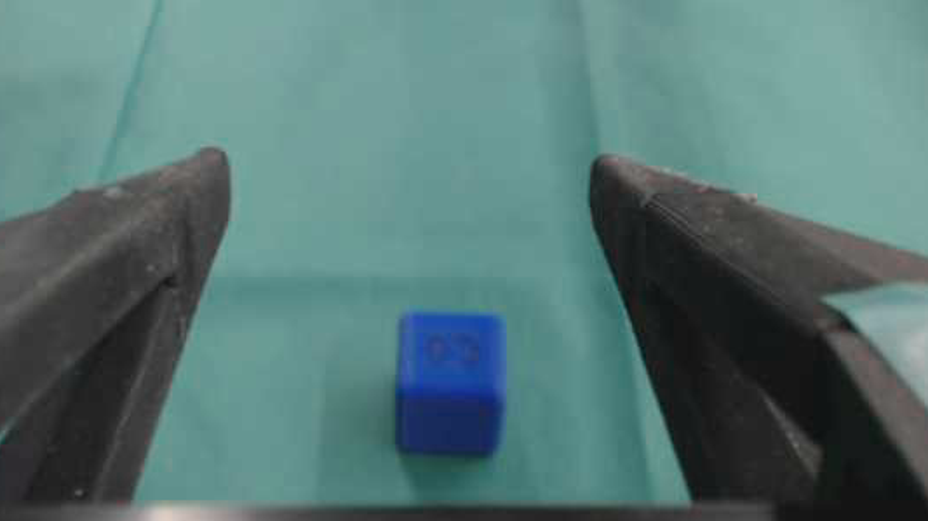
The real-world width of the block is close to 4.0 centimetres.
